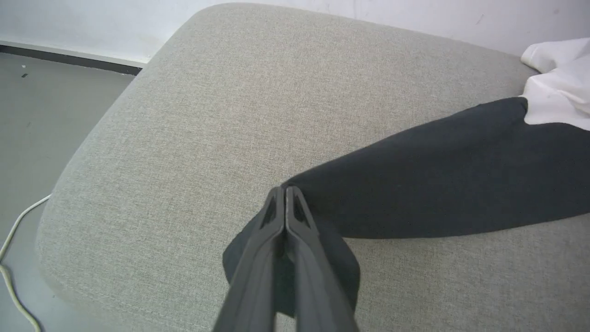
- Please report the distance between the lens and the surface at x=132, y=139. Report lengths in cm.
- 25.3 cm from the camera.
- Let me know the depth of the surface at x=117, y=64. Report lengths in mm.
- Maybe 887 mm.
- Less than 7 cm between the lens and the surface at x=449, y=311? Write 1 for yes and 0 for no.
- 0
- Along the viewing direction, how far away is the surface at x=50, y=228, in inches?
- Estimated at 8.9 in.
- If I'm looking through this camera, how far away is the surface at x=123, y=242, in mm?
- Close to 204 mm.
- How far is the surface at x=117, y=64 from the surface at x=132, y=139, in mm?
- Just about 892 mm.
